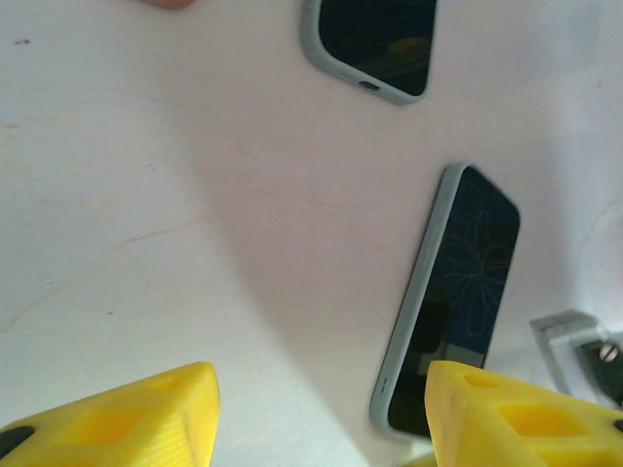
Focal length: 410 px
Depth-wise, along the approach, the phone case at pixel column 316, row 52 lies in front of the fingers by 4.5in.
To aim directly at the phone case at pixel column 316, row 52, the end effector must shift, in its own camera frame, up.
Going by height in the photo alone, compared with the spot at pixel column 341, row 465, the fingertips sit higher.
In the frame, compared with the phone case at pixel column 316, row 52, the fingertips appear lower.
